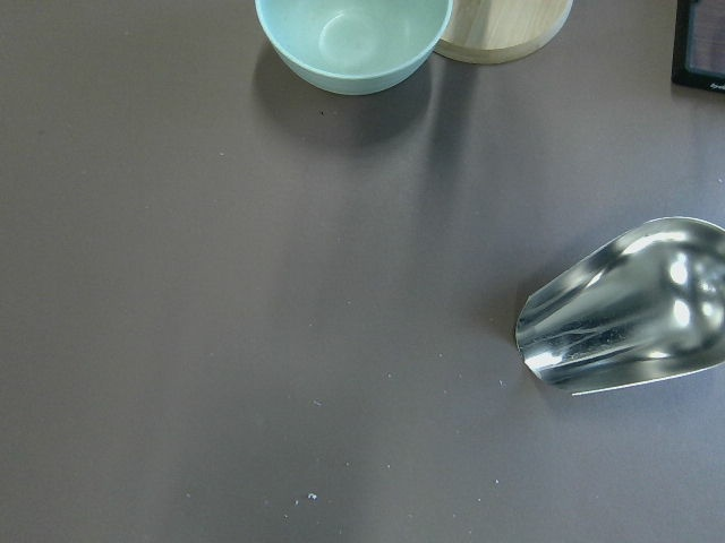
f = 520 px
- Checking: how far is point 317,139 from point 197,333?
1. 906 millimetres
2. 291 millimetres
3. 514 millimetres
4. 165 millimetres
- 4
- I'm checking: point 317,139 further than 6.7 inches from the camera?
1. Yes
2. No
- 1
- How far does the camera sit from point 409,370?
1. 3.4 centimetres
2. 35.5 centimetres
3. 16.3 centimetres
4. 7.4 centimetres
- 2
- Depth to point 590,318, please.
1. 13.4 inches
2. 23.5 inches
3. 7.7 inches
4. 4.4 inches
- 1
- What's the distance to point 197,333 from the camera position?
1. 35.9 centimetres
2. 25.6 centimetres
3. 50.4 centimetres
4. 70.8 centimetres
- 1
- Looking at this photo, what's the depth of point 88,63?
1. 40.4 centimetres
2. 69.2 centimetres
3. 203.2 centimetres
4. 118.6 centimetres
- 1
